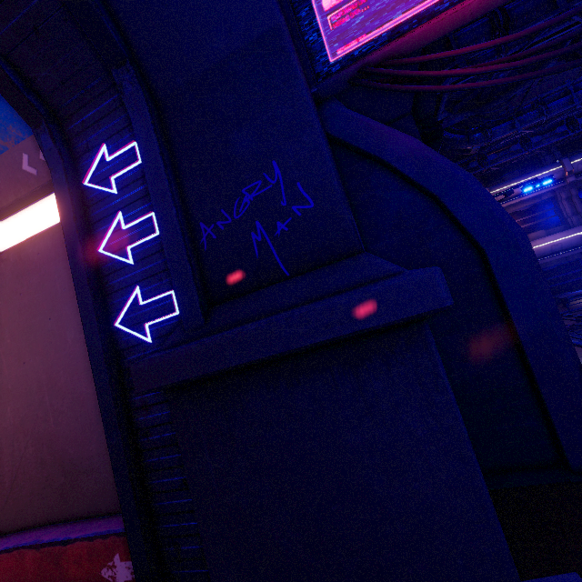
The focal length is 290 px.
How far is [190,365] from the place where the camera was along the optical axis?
4.04 metres

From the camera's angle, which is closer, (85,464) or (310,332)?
(310,332)

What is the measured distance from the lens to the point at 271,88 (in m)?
4.55

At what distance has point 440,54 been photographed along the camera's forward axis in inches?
218

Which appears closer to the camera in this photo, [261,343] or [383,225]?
[261,343]

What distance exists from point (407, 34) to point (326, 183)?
12.6 ft

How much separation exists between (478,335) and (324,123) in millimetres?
5519

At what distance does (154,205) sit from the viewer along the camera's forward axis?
485 cm

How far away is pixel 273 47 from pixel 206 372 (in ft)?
16.5

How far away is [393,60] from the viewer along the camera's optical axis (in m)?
5.80

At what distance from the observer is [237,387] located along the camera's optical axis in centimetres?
411

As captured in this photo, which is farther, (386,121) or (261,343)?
(386,121)

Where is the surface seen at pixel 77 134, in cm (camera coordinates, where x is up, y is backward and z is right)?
(306, -568, -417)

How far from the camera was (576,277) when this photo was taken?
2045cm

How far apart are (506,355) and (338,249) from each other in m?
4.15

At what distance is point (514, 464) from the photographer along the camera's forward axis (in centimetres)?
548

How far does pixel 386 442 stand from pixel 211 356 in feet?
8.00

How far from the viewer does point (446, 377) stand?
10.8 ft

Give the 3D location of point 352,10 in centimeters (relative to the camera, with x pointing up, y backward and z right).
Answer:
(514, -533, 112)

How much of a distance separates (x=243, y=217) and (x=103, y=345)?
3.35m

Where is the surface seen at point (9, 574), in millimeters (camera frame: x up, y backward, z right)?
(-5605, -5758, -5569)

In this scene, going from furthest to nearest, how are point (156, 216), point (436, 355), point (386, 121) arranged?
point (386, 121) → point (156, 216) → point (436, 355)

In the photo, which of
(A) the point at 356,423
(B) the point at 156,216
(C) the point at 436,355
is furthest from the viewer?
(B) the point at 156,216
